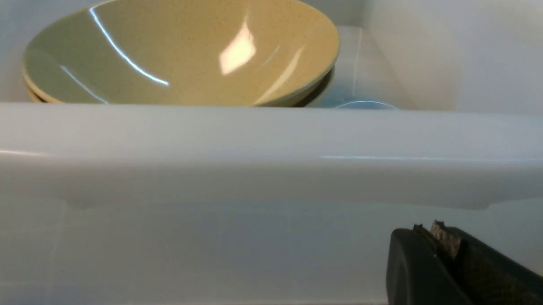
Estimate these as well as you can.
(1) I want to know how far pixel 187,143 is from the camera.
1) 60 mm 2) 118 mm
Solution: 2
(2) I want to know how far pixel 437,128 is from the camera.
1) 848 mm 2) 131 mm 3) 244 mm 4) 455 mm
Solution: 2
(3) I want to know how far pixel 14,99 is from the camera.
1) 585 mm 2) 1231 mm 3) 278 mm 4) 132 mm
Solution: 3
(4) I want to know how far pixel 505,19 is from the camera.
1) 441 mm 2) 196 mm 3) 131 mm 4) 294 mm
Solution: 4
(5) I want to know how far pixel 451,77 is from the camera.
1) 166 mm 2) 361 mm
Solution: 2
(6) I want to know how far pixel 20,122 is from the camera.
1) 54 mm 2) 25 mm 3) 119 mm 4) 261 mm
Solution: 3
